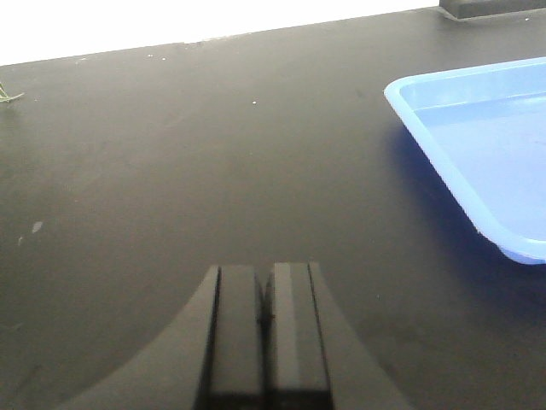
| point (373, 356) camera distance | 22.3 cm |
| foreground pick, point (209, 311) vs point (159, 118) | Point (209, 311) |
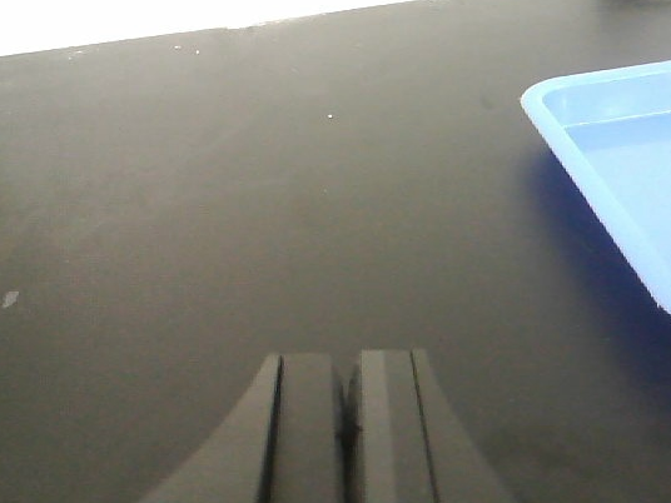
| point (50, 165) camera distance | 50.5 cm |
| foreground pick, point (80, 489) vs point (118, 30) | Point (80, 489) |
